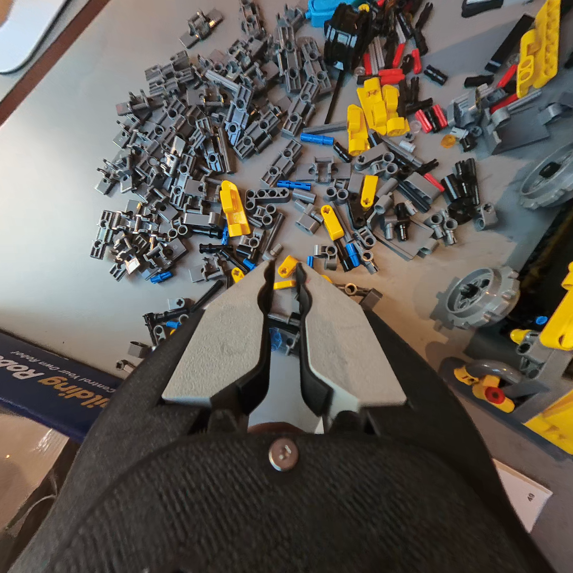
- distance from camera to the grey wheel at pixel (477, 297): 12.9cm
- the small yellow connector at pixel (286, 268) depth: 16.7cm
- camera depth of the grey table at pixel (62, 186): 20.2cm
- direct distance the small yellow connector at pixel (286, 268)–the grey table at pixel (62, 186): 20.4cm
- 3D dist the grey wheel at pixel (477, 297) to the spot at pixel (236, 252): 14.7cm
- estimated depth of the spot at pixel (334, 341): 8.1cm
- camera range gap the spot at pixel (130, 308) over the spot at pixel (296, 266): 5.8cm
